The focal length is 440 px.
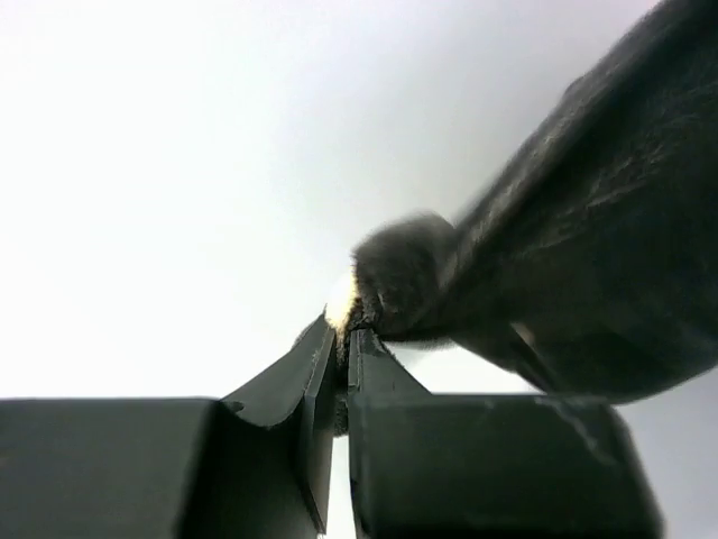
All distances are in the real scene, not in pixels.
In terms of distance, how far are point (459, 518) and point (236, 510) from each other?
32mm

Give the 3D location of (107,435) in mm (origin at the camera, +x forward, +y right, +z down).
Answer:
(33, -19, 12)

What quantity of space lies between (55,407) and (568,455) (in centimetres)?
3.9

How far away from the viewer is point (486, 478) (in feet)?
0.100

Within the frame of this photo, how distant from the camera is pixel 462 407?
3.5 cm

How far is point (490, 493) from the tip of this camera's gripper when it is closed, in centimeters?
12.0

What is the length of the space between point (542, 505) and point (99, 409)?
0.110ft

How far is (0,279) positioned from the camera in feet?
1.387

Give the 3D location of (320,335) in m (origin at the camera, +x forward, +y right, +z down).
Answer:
(0.125, -0.012, 0.017)

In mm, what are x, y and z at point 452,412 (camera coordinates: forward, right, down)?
(34, 7, 11)

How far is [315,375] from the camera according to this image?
3.94 inches

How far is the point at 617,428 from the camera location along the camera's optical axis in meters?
0.033

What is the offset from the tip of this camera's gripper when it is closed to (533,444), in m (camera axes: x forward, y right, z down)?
(-0.117, 0.018, -0.004)

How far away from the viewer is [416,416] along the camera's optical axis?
0.035 metres

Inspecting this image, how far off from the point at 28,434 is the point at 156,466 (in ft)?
0.033

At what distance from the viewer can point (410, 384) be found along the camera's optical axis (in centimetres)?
8.9

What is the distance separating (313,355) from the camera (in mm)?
109

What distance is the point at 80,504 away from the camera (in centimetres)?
3.0
